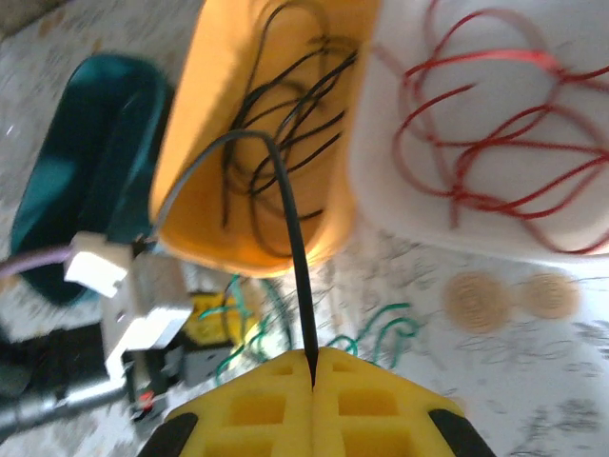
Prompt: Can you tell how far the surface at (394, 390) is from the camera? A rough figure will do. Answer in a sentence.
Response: It's 0.07 meters away.

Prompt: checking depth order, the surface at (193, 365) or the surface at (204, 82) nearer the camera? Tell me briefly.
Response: Closer: the surface at (193, 365)

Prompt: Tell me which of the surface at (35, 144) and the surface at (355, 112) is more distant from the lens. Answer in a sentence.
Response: The surface at (35, 144) lies farther out.

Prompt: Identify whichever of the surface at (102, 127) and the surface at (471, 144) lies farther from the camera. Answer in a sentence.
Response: That would be the surface at (102, 127).

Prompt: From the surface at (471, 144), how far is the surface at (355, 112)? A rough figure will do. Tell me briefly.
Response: About 0.08 meters, straight-line.

